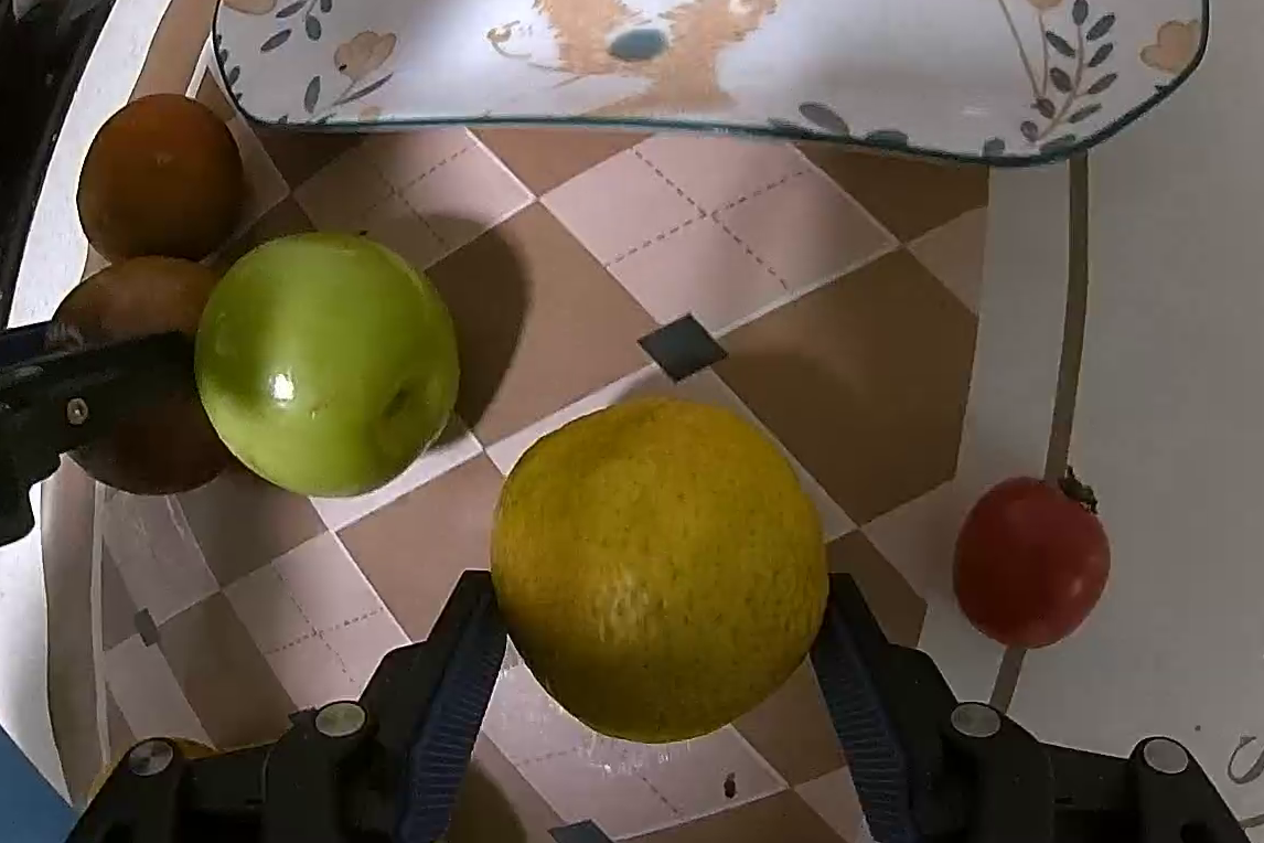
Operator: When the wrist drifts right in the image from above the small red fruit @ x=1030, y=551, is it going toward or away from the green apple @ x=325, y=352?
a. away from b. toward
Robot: a
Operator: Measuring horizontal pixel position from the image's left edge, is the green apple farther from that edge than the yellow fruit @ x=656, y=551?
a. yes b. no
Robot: b
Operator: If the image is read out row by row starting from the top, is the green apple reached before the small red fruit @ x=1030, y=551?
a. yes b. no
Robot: a
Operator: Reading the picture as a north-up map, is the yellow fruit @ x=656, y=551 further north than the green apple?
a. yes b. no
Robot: b
